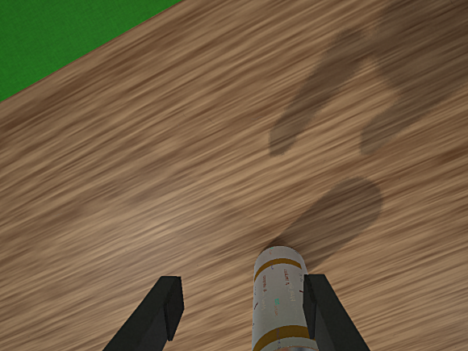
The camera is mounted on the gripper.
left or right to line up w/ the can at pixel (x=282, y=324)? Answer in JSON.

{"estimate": "right"}

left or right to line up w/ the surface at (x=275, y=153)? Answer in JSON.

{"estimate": "right"}

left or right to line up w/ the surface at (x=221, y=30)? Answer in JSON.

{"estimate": "left"}

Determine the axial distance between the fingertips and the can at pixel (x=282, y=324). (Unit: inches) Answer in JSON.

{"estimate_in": 0.5}

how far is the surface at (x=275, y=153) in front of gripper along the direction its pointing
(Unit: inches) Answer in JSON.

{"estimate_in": 4.9}

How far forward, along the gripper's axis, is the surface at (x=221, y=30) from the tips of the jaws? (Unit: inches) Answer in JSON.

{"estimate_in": 5.0}

